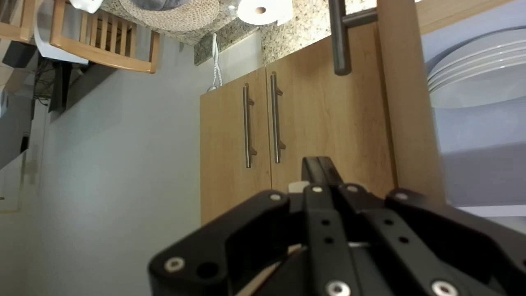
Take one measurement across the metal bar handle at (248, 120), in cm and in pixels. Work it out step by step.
True span ≈ 21.4 cm
Endpoints: (247, 84), (251, 165)
Span in pixels = √((251 − 247)² + (165 − 84)²) = 81 px
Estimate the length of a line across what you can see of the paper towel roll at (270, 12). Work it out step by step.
True span ≈ 18.4 cm
Endpoints: (237, 12), (291, 12)
Span in pixels = 291 − 237 = 54 px
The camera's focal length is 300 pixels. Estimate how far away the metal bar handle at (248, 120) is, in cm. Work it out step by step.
Depth = focal length × true span / span in pixels = 300 × 21.4 / 81 = 79.3 cm
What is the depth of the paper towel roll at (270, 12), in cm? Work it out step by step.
Depth = focal length × true span / span in pixels = 300 × 18.4 / 54 = 102.2 cm
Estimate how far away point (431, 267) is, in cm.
7.5
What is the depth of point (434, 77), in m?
0.572
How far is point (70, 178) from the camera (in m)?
2.822
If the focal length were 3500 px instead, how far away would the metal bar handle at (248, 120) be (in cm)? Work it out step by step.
Depth = focal length × true span / span in pixels = 3500 × 21.4 / 81 = 924.7 cm
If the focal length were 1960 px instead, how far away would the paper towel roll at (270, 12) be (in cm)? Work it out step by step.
Depth = focal length × true span / span in pixels = 1960 × 18.4 / 54 = 667.9 cm
